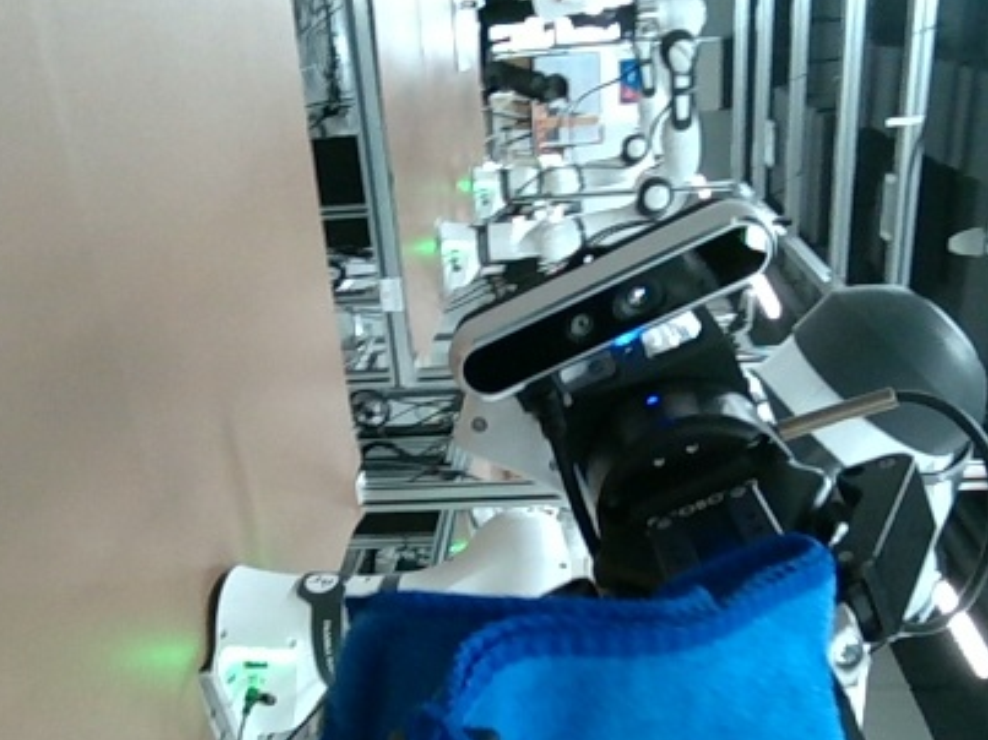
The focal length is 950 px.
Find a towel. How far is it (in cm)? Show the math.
Location: (665, 721)
Edges: (342, 652), (842, 739)
Span in pixels = sqrt((842 - 342)^2 + (739 - 652)^2) = 508 px
Physical span: about 9.3 cm
Depth = focal length * physical span / span in pixels = 950 * 9.3 / 508 = 17.4 cm
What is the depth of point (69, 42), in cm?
81.6
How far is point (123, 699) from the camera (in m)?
0.859
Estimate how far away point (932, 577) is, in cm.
32.9
